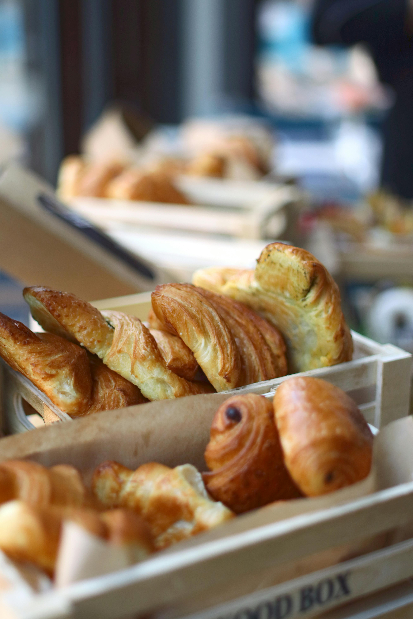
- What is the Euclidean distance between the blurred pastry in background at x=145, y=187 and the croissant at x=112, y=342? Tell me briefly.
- Around 593 millimeters.
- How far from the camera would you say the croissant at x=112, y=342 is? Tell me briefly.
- The depth is 734 millimeters.
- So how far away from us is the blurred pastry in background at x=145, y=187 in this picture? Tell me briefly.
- Its depth is about 1294 millimeters.
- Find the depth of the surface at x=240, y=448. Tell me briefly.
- Somewhere near 652 millimeters.
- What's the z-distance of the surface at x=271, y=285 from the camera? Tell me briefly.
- It's about 755 millimeters away.
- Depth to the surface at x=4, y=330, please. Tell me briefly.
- It's 713 millimeters away.
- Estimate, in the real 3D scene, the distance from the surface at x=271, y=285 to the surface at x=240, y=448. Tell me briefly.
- Best guess: 159 millimeters.
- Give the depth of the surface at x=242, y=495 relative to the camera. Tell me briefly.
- Roughly 654 millimeters.
